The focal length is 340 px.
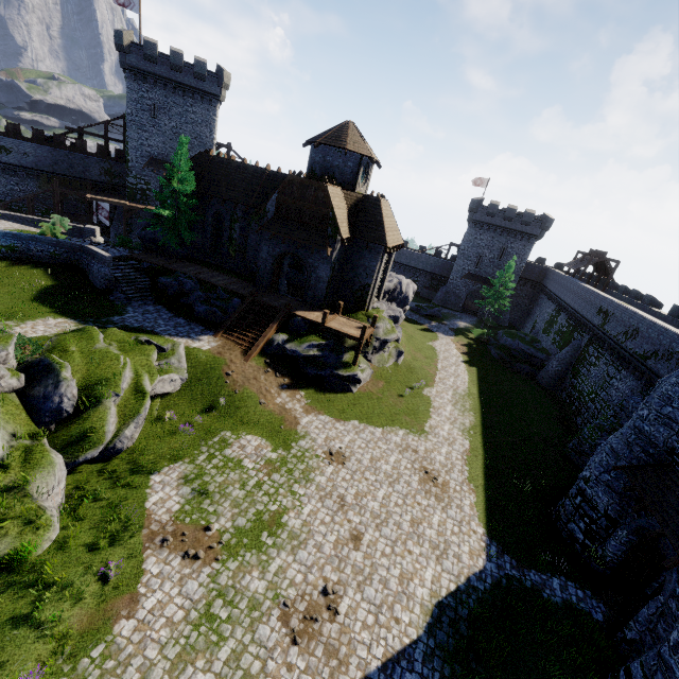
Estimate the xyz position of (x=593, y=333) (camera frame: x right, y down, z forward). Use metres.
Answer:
(23.69, -0.54, 31.66)

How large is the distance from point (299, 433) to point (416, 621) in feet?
32.7

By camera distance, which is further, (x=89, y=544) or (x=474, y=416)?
(x=474, y=416)

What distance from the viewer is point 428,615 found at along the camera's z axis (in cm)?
1230

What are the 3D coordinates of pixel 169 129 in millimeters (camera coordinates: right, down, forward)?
(-20878, -25690, 41625)

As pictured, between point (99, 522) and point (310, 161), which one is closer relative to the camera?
point (99, 522)

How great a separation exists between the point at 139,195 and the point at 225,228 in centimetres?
2100

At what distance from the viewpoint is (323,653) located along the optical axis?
34.3 ft

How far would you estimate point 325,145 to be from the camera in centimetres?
2642

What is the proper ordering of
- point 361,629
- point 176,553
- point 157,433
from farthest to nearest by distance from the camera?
point 157,433, point 176,553, point 361,629

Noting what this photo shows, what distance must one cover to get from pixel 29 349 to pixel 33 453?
6488mm

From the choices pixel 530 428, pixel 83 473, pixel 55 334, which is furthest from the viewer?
pixel 530 428

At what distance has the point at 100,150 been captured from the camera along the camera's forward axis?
42.0 m

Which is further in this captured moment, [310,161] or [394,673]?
[310,161]

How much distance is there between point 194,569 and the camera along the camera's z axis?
11.7 m

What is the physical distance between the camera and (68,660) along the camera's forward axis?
29.5 feet

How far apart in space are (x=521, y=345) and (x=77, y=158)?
56.7 m

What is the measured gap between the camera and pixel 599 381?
27719 millimetres

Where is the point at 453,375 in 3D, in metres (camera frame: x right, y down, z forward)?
(10.76, 3.35, 32.03)

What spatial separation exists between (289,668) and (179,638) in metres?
3.33

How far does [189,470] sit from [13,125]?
156 ft

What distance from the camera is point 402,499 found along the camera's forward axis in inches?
659

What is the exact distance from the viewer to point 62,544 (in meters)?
11.1
